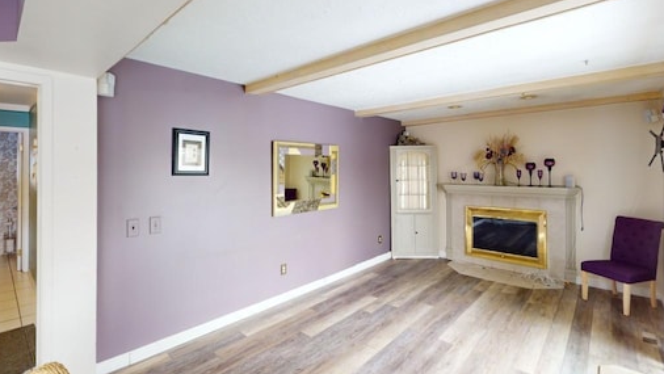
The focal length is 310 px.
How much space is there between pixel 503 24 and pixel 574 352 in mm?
2647

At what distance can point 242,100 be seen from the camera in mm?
2958

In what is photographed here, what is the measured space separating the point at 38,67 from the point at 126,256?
1.37 m

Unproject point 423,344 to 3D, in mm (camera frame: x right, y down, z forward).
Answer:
(750, 1321, 2750)

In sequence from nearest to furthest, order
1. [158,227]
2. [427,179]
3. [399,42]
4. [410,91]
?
[399,42]
[158,227]
[410,91]
[427,179]

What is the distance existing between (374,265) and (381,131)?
82.9 inches

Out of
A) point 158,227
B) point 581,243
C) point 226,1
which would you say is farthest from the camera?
point 581,243

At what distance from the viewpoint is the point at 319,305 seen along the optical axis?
11.3 ft

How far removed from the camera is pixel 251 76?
271cm

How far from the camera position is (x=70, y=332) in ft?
6.17

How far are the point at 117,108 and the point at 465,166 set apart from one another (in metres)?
4.66

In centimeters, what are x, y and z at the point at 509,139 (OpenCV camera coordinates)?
(251, -69, 457)

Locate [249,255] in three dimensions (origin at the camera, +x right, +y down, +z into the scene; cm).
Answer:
(-85, 68, 311)

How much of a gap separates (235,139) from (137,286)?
148 centimetres

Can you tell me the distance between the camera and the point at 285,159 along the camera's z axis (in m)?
3.42

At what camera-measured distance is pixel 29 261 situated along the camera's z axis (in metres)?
4.09

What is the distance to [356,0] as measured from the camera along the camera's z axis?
1.51m

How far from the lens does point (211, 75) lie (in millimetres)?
2634

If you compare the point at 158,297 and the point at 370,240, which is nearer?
the point at 158,297

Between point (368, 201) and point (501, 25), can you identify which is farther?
point (368, 201)

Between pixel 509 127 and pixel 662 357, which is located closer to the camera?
pixel 662 357

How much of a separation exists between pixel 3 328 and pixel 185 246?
1.96 meters

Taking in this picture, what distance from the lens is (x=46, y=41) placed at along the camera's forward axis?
4.31 feet
